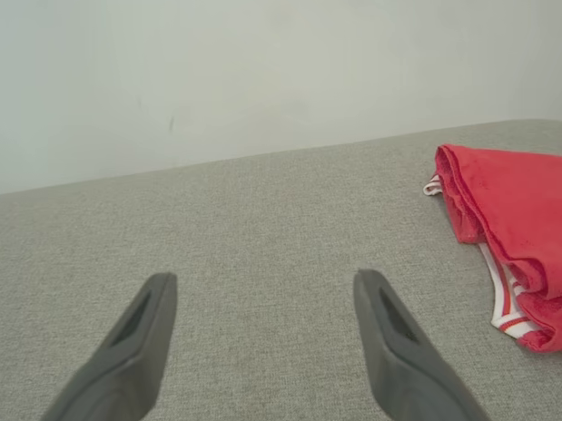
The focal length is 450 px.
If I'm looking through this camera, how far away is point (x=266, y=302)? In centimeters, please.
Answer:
26.5 centimeters
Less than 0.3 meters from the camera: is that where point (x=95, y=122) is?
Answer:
no
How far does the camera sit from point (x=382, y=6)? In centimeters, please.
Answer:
57.3 centimeters
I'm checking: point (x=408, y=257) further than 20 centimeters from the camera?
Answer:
yes
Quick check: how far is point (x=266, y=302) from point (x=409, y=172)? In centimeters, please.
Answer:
19.6 centimeters
